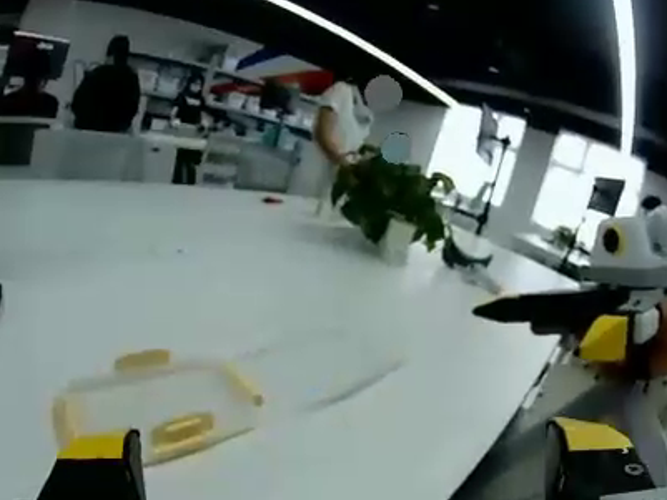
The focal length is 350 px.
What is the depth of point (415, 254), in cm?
113.4
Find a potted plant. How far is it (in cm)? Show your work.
Pixel: (386, 198)
Opposite edges: (332, 185), (447, 230)
Span in pixels = √((447 - 332)² + (230 - 185)²) = 123 px
Real span ≈ 33.7 cm
Depth = focal length × real span / span in pixels = 350 × 33.7 / 123 = 95.9 cm
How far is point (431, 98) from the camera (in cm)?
560.4
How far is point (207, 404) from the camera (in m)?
0.307
